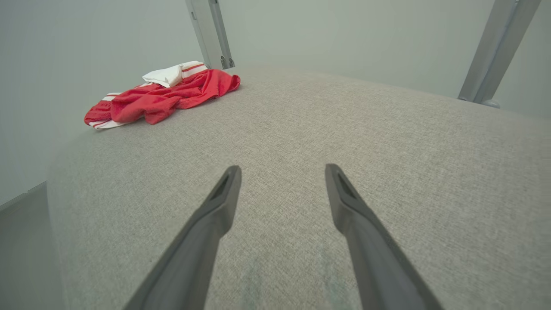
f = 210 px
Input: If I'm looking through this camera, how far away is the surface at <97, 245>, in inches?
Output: 8 in
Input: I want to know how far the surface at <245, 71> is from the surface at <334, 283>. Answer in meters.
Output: 0.46 m
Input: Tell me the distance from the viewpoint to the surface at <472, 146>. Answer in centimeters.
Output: 20 cm
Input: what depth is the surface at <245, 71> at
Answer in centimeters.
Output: 49 cm
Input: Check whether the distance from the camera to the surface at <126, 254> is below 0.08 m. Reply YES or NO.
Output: NO
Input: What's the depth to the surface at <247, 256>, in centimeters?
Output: 15 cm
